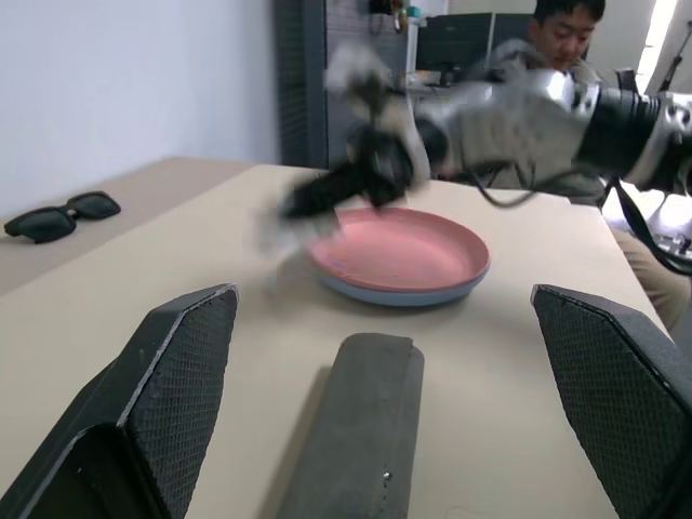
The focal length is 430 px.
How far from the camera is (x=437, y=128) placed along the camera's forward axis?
13.40 inches

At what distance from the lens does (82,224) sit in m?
0.566

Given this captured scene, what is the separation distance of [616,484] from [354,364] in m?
0.212

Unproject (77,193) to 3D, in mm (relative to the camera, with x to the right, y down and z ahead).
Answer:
(-440, -114, 689)

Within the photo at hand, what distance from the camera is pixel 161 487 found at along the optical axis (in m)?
0.063

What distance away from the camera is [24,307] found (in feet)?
1.267

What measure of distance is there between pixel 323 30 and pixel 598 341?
119.7 centimetres

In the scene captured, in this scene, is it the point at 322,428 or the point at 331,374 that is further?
the point at 331,374

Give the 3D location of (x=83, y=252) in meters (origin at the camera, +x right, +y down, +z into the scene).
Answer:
(-0.304, -0.012, 0.490)

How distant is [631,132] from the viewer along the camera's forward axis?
1.033 feet

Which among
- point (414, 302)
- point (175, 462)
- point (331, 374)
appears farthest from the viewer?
point (414, 302)

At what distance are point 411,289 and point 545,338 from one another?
27.2cm

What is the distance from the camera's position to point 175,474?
2.65 inches

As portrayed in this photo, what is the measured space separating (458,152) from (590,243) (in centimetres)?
28.9

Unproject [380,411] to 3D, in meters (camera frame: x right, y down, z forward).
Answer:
(0.019, 0.085, 0.245)

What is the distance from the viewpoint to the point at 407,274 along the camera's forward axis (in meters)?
0.450

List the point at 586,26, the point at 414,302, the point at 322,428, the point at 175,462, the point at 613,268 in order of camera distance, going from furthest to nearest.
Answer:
the point at 586,26
the point at 613,268
the point at 414,302
the point at 322,428
the point at 175,462

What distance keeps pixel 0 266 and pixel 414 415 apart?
0.473 metres

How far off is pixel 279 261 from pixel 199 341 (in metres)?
0.391

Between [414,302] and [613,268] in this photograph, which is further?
[613,268]

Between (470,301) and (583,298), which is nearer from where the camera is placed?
(583,298)

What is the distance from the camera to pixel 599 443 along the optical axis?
0.075 meters

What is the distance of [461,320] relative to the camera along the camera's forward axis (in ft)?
1.235
